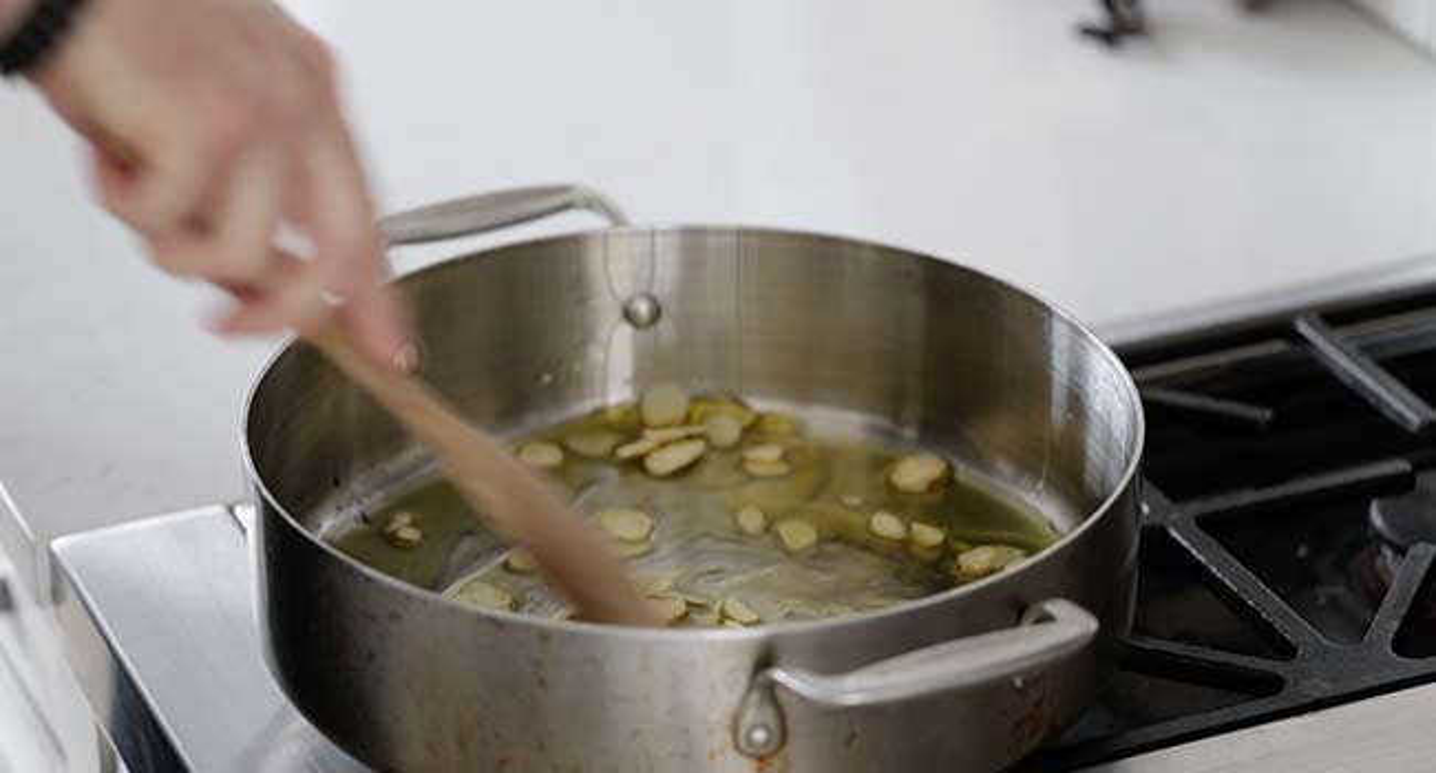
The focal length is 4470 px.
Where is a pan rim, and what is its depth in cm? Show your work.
Location: (776, 628)
Endpoints: (246, 475), (1141, 442)
Size in pixels = √((1141 - 246)² + (475 - 442)²) = 896 px
True size ≈ 28.3 cm
Depth = focal length · true size / size in pixels = 4470 · 28.3 / 896 = 141.2 cm
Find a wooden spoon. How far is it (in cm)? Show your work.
Location: (500, 491)
Endpoints: (323, 327), (659, 623)
Size in pixels = √((659 - 323)² + (623 - 327)²) = 448 px
True size ≈ 14.3 cm
Depth = focal length · true size / size in pixels = 4470 · 14.3 / 448 = 142.7 cm
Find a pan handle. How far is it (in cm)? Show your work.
Location: (920, 670)
Endpoints: (734, 727), (1096, 621)
Size in pixels = √((1096 - 734)² + (727 - 621)²) = 377 px
True size ≈ 11.2 cm
Depth = focal length · true size / size in pixels = 4470 · 11.2 / 377 = 132.8 cm
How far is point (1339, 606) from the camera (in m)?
1.627
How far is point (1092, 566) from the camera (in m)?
1.397
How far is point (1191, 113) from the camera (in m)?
2.046
